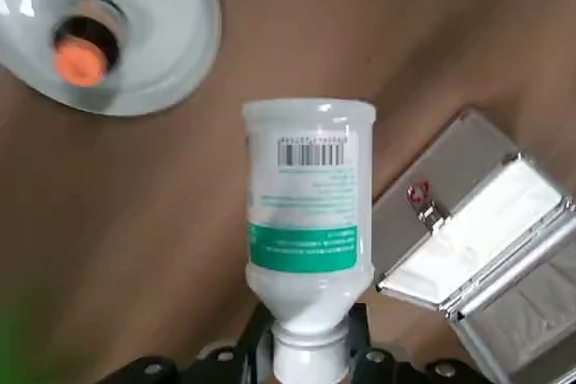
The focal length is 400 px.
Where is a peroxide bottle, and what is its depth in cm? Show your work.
Pixel: (309, 217)
Endpoints: (248, 244), (371, 244)
Size in the image = 371 - 248 = 123 px
Real size ≈ 4.1 cm
Depth = focal length * real size / size in the image = 400 * 4.1 / 123 = 13.3 cm
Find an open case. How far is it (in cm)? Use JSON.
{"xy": [498, 270], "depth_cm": 58.3}
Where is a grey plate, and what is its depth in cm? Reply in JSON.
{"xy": [157, 21], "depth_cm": 35.8}
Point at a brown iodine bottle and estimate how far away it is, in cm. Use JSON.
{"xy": [83, 53], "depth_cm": 27.1}
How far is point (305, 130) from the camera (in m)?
0.123
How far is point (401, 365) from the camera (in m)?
0.113
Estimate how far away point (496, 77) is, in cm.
51.8
